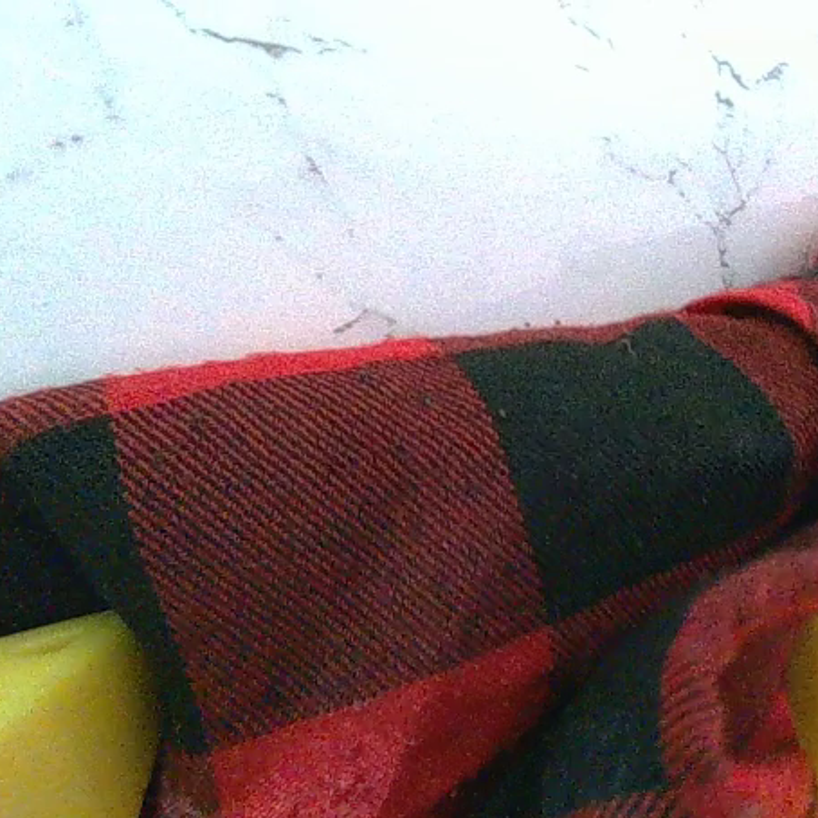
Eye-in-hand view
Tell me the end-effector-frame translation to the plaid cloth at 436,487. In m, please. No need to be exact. left: 0.00, up: 0.03, forward: 0.00
